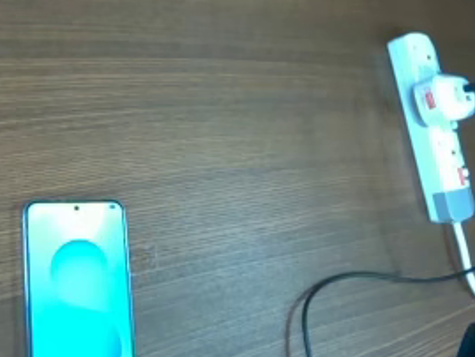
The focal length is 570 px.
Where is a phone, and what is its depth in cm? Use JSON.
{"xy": [76, 258], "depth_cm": 36.8}
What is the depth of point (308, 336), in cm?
46.5
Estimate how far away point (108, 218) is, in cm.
38.4
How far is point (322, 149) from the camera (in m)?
0.530
